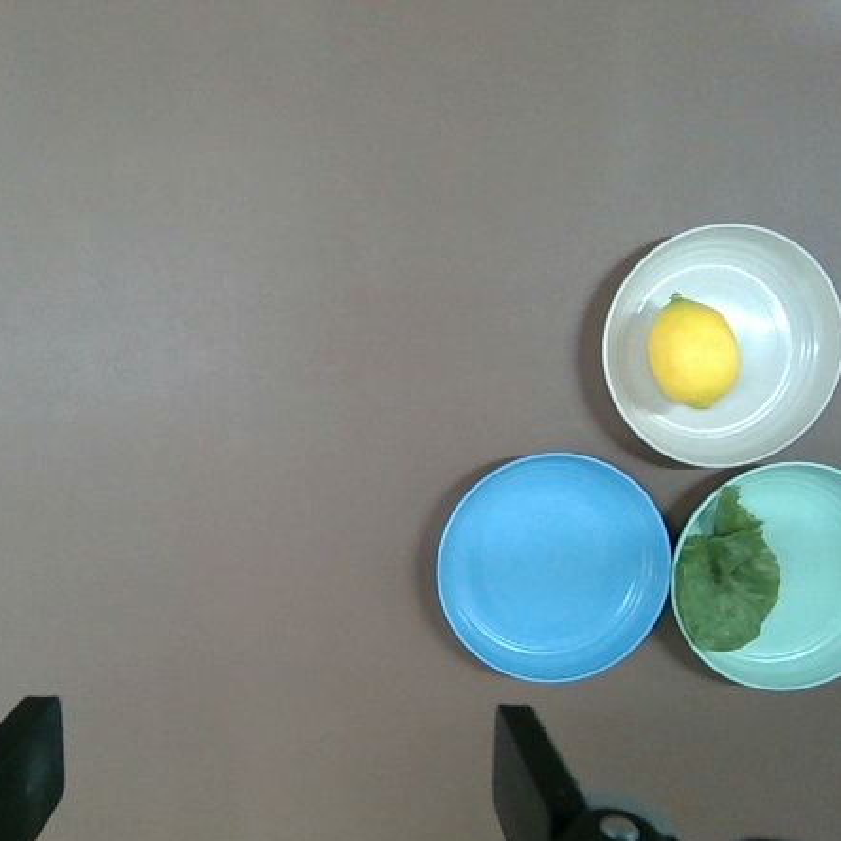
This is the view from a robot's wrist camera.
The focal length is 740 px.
> Looking at this photo, what's the depth of the yellow lemon (millimetres)? Leave out the unit.
567
> Looking at this photo, what's the depth of the mint plate @ (840, 578) (millimetres)? Leave out the unit.
630
> Looking at this photo, what's the depth of the beige plate @ (783, 304) (millimetres)? Leave out the unit.
605
> Looking at this photo, what's the depth of the empty blue plate @ (554, 567) (millimetres)? Leave out the unit.
636
